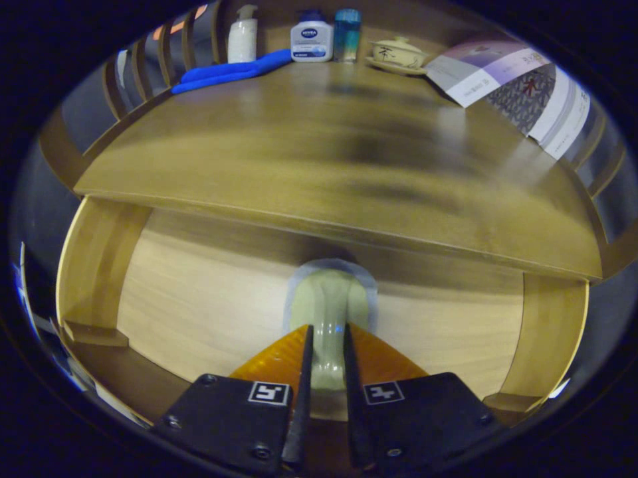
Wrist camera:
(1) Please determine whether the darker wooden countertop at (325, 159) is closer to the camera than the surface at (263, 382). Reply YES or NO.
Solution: NO
